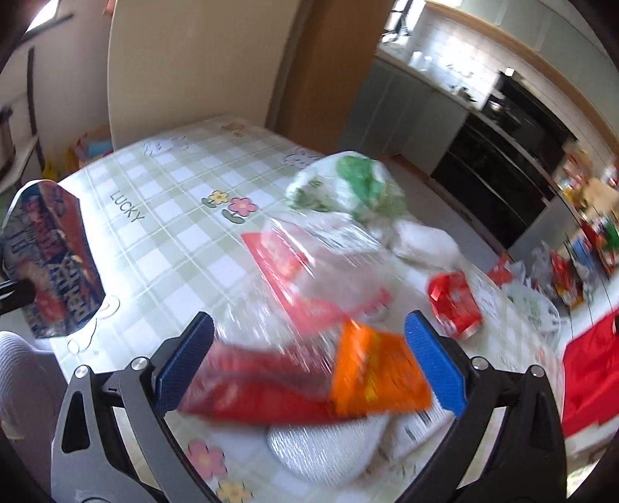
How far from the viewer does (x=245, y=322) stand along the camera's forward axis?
0.555 ft

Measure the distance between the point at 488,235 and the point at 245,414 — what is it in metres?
2.062

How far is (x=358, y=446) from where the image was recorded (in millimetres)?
139

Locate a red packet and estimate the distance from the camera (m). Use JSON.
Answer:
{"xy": [255, 387], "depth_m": 0.155}

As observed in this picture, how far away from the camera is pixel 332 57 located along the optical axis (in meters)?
0.563

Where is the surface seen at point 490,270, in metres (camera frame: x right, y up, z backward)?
(1.267, -0.160, -1.318)

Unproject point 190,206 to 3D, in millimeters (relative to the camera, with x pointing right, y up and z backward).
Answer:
(-170, 59, -305)

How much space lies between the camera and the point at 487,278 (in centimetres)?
41.0

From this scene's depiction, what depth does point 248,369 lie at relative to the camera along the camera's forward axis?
161mm

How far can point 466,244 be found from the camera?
141.5 cm

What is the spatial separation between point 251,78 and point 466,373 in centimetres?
71.4

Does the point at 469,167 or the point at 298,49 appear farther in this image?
the point at 469,167

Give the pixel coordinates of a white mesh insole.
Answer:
[329,445]

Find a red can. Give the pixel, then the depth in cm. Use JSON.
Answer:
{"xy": [453, 302], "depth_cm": 27.8}

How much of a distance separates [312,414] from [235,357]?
0.248 ft

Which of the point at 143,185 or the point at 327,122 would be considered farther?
the point at 327,122

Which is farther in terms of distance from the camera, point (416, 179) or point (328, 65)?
point (416, 179)

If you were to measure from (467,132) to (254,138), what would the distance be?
1.682m

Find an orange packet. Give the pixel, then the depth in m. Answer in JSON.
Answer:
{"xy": [375, 372], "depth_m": 0.167}

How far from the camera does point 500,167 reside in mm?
1266

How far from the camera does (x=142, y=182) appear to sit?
0.307 metres
